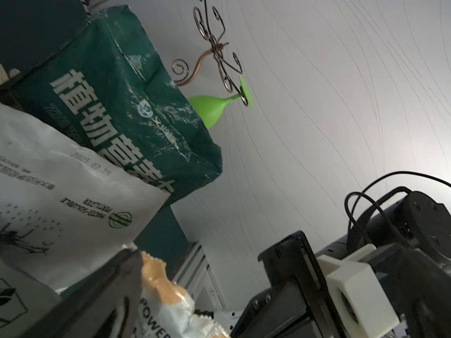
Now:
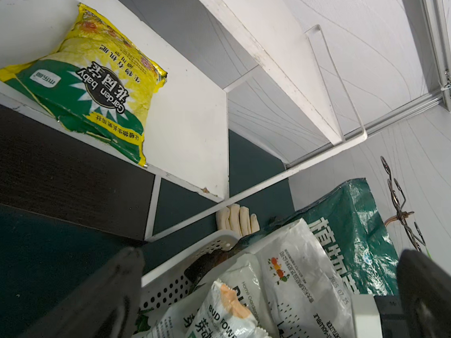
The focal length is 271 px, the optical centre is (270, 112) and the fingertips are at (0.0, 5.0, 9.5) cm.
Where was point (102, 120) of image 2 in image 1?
out of view
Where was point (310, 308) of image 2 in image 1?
[53, 195]
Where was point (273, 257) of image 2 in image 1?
out of view
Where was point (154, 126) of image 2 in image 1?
out of view
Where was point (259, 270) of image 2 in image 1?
out of view
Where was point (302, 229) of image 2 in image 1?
out of view
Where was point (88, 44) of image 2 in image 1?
out of view
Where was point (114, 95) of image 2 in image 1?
out of view
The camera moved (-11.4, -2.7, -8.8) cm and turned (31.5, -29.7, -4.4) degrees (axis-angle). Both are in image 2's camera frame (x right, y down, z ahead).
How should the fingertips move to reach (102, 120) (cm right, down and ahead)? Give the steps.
Match in image 1: out of view, so can't triangulate
Depth ≈ 21.9 cm
Right of the camera = (x - centre x) × depth / focal length = (102 - 270) × 21.9 / 271 = -13.6 cm
Down from the camera = (y - centre y) × depth / focal length = (120 - 112) × 21.9 / 271 = 0.6 cm
From the fingertips = (right, down, depth) - fingertips = (-13.6, 0.6, 21.9) - (0.0, 5.0, 9.5) = (-13.6, -4.4, 12.4) cm
Between the fingers? no
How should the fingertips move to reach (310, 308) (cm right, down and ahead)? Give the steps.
Match in image 1: (53, 195)
Lens distortion: small
Without the rotation = (53, 195) rotated by (-31.5, 29.7, 4.4) degrees = (184, 344)
Parallax in x = 184 - 310 = -126 px
Pixels from centre = 184 - 270 = -86 px
Depth = (focal length × move right - pixels from centre × move ahead) / parallax = (271 × (-11.4) - (-86) × (-8.8)) / (-126) = (-3089.4 - 756.8) / (-126) = -3846.2 / (-126) = 30.5 cm
Right of the camera ≈ 4.5 cm
Down from the camera ≈ 20.7 cm
From the fingertips = (right, down, depth) - fingertips = (4.5, 20.7, 30.5) - (0.0, 5.0, 9.5) = (4.5, 15.7, 21.0) cm
Between the fingers? no
